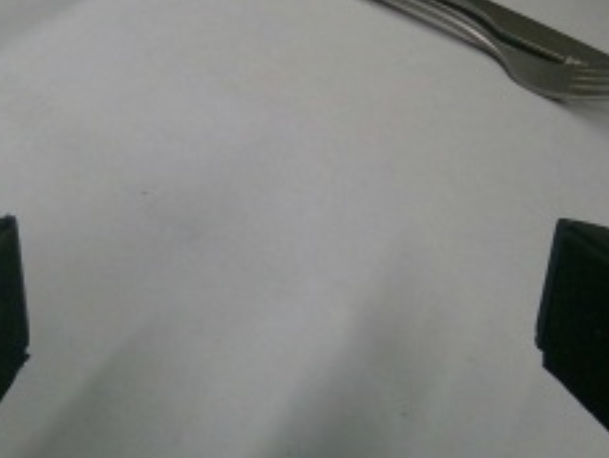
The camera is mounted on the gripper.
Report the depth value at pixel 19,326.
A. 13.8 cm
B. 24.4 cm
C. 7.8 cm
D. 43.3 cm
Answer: C.
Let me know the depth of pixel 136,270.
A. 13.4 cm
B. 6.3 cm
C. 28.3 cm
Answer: A.
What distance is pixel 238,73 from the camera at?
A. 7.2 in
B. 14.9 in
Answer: A.
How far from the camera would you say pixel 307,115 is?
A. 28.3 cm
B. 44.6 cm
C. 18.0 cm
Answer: C.
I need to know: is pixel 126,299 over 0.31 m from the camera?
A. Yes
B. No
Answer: B.
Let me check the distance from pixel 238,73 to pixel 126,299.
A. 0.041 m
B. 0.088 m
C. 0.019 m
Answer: B.
